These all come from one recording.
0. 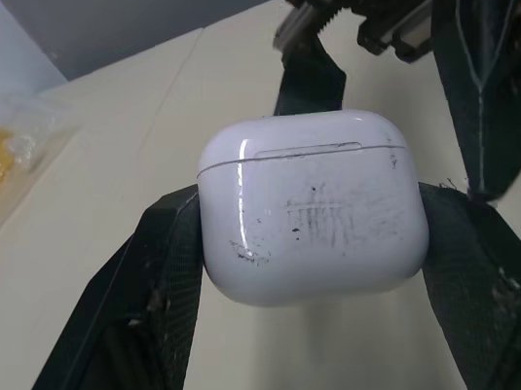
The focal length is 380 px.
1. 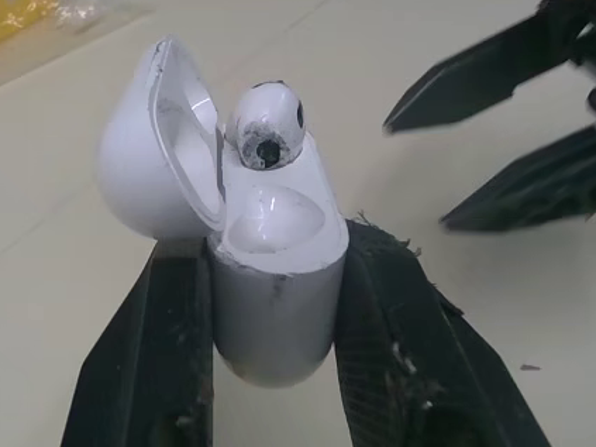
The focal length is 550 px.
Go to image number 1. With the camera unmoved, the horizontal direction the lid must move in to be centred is right.
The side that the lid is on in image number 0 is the right.
